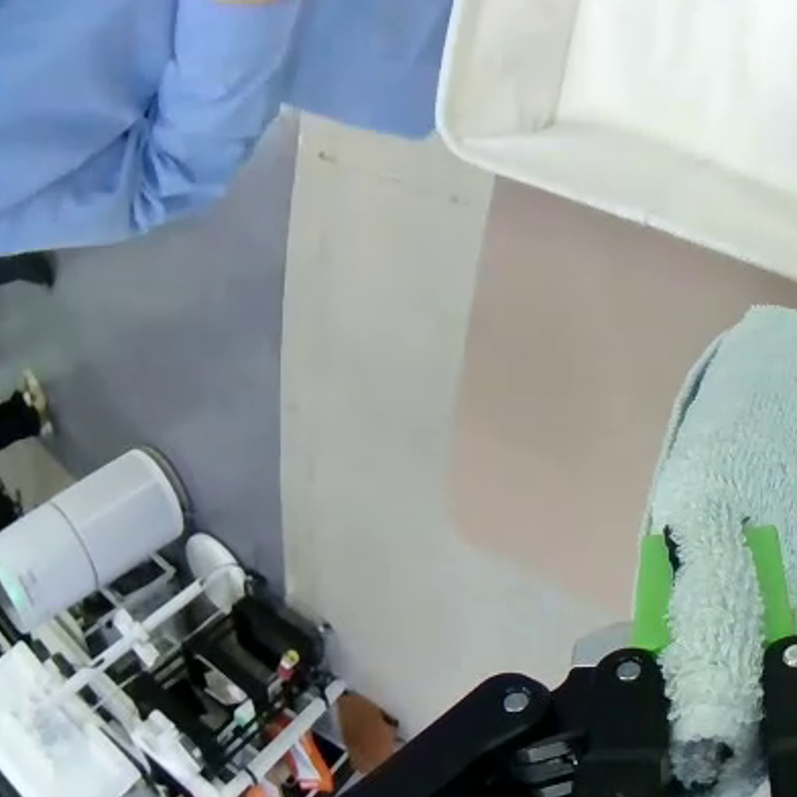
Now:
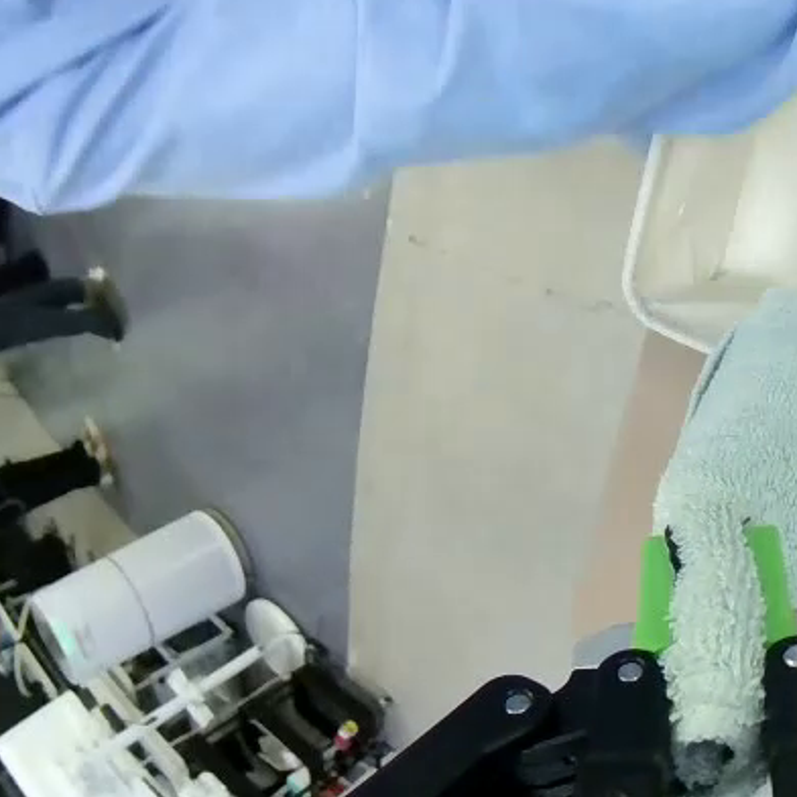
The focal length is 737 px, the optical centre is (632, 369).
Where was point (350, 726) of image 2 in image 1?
[291, 655]
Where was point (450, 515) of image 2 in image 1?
[372, 432]
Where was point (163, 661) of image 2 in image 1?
[110, 605]
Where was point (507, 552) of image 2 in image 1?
[429, 465]
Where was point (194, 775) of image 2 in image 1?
[144, 716]
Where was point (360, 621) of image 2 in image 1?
[295, 547]
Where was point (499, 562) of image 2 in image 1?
[422, 476]
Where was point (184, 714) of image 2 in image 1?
[131, 655]
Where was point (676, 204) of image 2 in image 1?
[492, 51]
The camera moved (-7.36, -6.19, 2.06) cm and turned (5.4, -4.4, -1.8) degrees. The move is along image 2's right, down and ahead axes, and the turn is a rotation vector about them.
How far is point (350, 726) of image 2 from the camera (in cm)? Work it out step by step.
Match in image 1: (291, 655)
Lens distortion: too large to triangulate
Estimated depth ≈ 228.6 cm
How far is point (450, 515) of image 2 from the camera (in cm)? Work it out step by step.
Match in image 1: (372, 432)
Lens distortion: too large to triangulate
Estimated depth ≈ 195.3 cm
